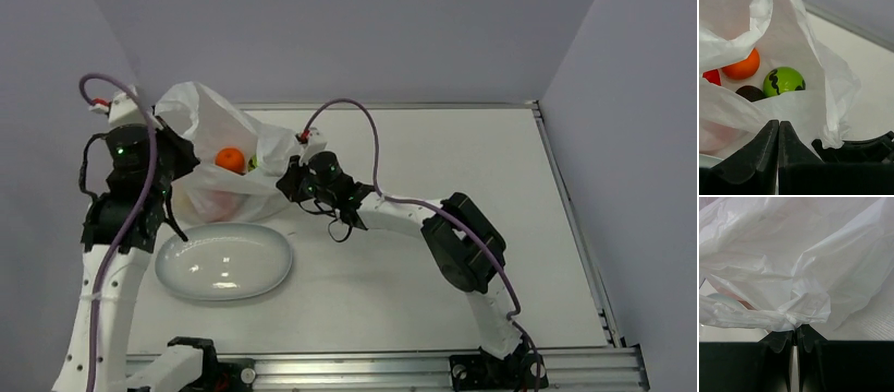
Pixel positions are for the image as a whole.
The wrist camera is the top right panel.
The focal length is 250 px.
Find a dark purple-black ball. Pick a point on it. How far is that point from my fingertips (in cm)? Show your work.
Where the fingertips would meet: at (779, 124), depth ≈ 14.9 cm
Dark purple-black ball: at (750, 93), depth ≈ 45.7 cm
Ahead = object depth − fingertip depth = 45.7 − 14.9 = 30.8 cm
Right of the fingertips ≈ -6.4 cm
Down from the fingertips ≈ -2.3 cm
Total distance = √(ahead² + right² + down²) = √(30.8² + (-6.4)² + (-2.3)²) = 31.5 cm
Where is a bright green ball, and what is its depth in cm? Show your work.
Pixel: (783, 81)
Edge pixels: (762, 85), (802, 76)
Apparent size = √((802 − 762)² + (85 − 76)²) = 41 px
Actual size ≈ 7.7 cm
Depth = focal length × actual size / apparent size = 250 × 7.7 / 41 = 47.0 cm
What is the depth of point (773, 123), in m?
0.14
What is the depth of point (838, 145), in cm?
34.5
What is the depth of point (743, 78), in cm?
49.3
